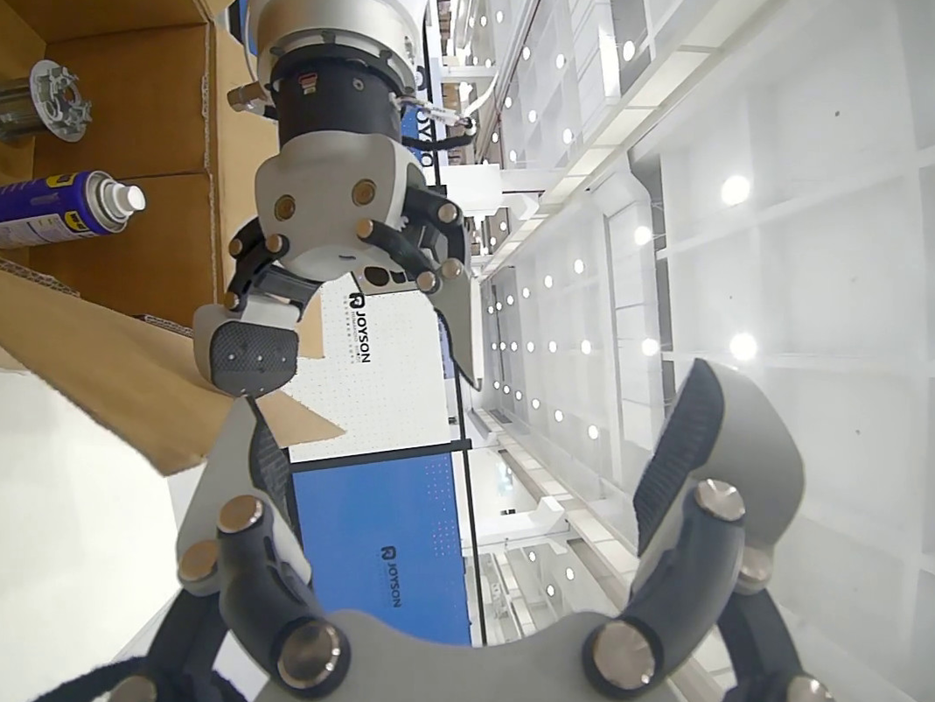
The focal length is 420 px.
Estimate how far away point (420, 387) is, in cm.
251.1
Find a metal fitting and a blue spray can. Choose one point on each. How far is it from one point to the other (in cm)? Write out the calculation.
Metal fitting: pixel (33, 99), depth ≈ 27.8 cm
Blue spray can: pixel (47, 209), depth ≈ 27.6 cm
Offset across the image ≈ 8.8 cm
Depth offset = 27.8 − 27.6 = 0.2 cm
Straight-line distance = √(offset across the image² + depth offset²) = √(8.8² + 0.2²) = 8.8 cm
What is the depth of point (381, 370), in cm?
248.1
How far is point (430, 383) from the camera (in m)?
2.520
